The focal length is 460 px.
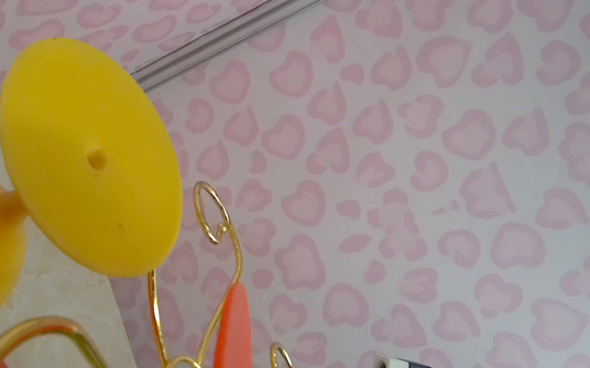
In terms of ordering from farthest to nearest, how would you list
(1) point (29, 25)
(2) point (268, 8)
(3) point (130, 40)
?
(2) point (268, 8)
(3) point (130, 40)
(1) point (29, 25)

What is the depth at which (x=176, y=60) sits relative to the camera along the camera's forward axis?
77.0 centimetres

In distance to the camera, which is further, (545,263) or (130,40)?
(545,263)

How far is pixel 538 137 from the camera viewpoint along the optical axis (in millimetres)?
765

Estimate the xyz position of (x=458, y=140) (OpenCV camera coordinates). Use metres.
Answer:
(0.237, -0.061, 0.772)

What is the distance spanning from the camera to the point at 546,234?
0.766m

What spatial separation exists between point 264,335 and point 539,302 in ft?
1.363

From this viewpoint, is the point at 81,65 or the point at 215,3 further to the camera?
the point at 215,3

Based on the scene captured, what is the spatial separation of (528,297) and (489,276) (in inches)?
2.29

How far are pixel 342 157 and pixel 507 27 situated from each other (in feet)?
0.966

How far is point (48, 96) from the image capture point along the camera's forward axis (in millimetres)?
133

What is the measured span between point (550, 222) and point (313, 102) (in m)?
0.384

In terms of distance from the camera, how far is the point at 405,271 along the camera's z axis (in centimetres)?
77.8

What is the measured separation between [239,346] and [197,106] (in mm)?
722

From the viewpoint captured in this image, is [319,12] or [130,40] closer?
[130,40]

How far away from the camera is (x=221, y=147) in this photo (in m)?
0.796

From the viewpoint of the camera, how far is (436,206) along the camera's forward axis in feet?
2.542

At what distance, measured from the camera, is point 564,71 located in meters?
0.761

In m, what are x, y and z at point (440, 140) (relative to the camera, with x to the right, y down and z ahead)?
(0.212, -0.062, 0.773)

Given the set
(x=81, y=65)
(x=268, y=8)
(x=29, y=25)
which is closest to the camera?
(x=81, y=65)

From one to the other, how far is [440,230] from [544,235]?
0.461ft

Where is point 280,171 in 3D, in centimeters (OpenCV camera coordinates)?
(-3.3, -1.9, 78.9)

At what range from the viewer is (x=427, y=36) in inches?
30.36
